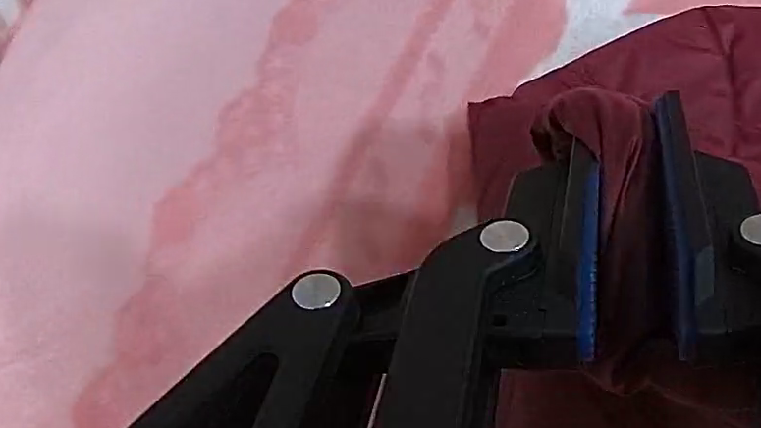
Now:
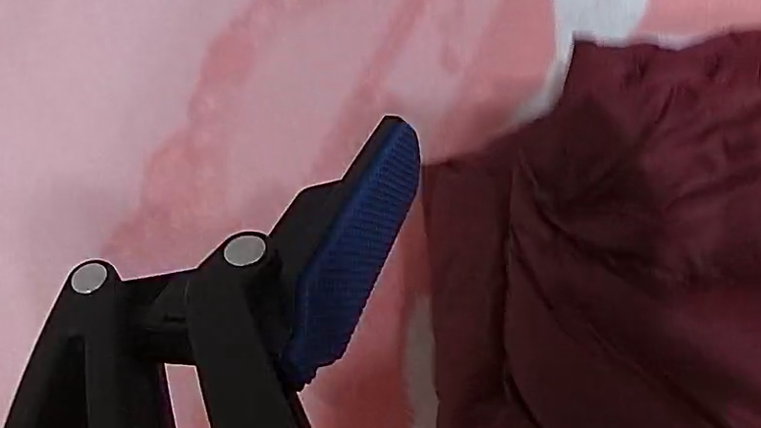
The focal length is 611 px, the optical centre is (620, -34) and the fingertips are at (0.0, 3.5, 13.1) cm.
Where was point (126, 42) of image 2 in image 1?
[195, 13]
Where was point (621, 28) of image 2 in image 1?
[616, 7]
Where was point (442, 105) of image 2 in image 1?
[476, 63]
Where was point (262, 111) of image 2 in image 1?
[325, 68]
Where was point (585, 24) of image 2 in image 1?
[588, 3]
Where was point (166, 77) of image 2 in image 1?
[235, 41]
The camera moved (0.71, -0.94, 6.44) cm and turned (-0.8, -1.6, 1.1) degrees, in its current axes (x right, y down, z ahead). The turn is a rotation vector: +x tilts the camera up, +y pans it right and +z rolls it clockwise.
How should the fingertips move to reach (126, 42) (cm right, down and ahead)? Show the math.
Match in image 1: (195, 13)
Lens distortion: too large to triangulate
Estimated depth ≈ 20.8 cm
Right of the camera ≈ -22.5 cm
Down from the camera ≈ 3.5 cm
Offset = (right, down, depth) - fingertips = (-22.5, 3.5, 20.8) - (0.0, 3.5, 13.1) = (-22.5, 0.0, 7.7) cm
Between the fingers? no
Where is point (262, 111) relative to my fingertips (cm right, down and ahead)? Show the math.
Match in image 1: (325, 68)
Lens distortion: too large to triangulate
Estimated depth ≈ 20.3 cm
Right of the camera ≈ -13.9 cm
Down from the camera ≈ 5.6 cm
Offset = (right, down, depth) - fingertips = (-13.9, 5.6, 20.3) - (0.0, 3.5, 13.1) = (-13.9, 2.1, 7.2) cm
Between the fingers? no
